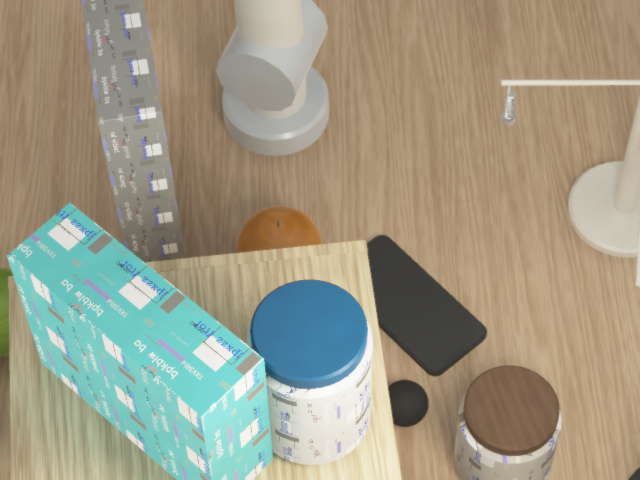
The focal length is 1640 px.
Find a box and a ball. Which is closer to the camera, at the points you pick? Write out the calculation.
Box: at (143, 352), depth: about 110.3 cm
Ball: at (407, 402), depth: about 145.9 cm
Comparison: 110.3 < 145.9
Closer to the camera: box
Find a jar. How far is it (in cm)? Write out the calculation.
Position in the image: (507, 426)
Opposite edges: (458, 422), (560, 422)
Size in pixels = 560 - 458 = 102 px
True size: about 8.6 cm
Distance = focal length * true size / size in pixels = 1640 * 8.6 / 102 = 138.3 cm
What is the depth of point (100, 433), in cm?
124.7
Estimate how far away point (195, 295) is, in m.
1.312
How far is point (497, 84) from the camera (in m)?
1.704
